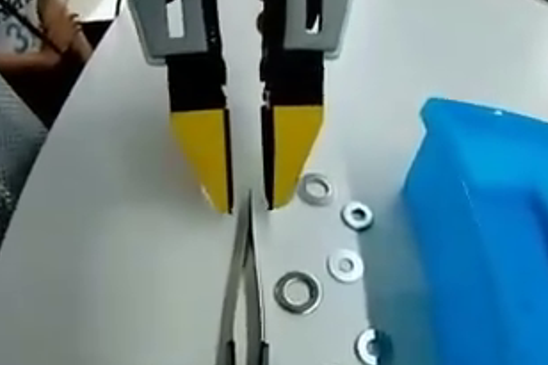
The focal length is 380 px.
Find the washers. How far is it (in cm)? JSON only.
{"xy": [296, 292], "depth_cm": 15.3}
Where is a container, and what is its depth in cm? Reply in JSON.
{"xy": [541, 300], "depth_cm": 15.0}
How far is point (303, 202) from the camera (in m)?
0.181
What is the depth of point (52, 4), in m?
0.656
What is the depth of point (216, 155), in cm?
14.7
